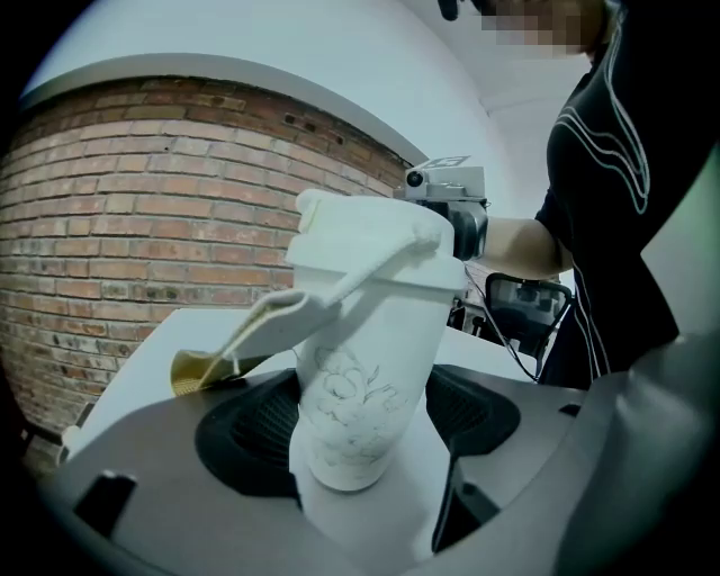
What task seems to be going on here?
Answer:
Gripping a white bottle
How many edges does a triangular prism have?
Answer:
Nine edges
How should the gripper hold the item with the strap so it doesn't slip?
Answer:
Grip it firmly and evenly around its sides, keeping it upright and the loose strap clear of the jaws.
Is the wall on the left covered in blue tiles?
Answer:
No, it's brick.
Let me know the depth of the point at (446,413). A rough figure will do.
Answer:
6 cm.
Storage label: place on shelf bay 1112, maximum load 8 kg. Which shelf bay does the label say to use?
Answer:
Bay 1112
